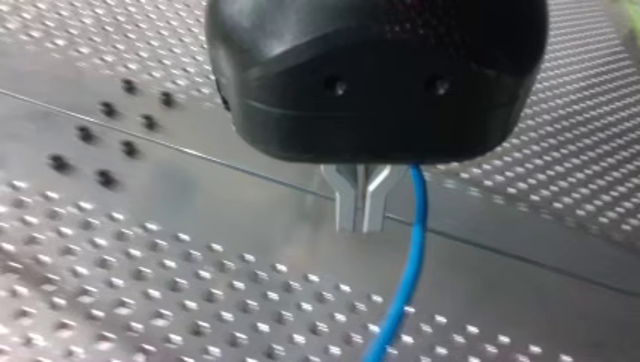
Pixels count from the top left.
1. At what distance from the camera does the spot at (139, 338) appear in mm?
228 millimetres.
2. Which is nearer in depth, the spot at (118, 335) or the spot at (248, 281)?
The spot at (118, 335).
3. I want to know how far the spot at (583, 77) is from the camera. Measure in mm.
559 millimetres.
